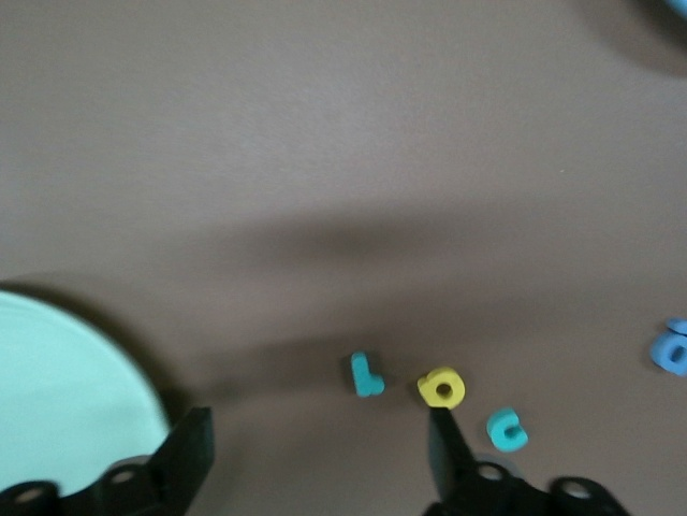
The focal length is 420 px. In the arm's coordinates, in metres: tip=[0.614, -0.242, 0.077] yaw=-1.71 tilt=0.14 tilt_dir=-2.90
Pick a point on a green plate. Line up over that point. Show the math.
Green plate: pixel (79, 409)
Where the gripper would land: (321, 337)
Gap right in the image ~ -0.141 m
Gap up in the image ~ -0.035 m
Image right, in the arm's axes = (cos(yaw), sin(yaw)) = (cos(-1.71), sin(-1.71)) = (-0.139, -0.990)
Image up, in the arm's axes = (-sin(yaw), cos(yaw)) = (0.990, -0.139)
Move = gap right * image right + gap up * image up = -0.141 * (-0.139, -0.990) + (-0.035) * (0.990, -0.139) = (-0.015, 0.144) m
Goal = tip + move = (0.614, -0.242) + (-0.015, 0.144) = (0.599, -0.098) m
Length of the move = sqrt((-0.015)**2 + 0.144**2) = 0.145 m
Lined up before moving (within 0.02 m)? 0.145 >= 0.02, so no
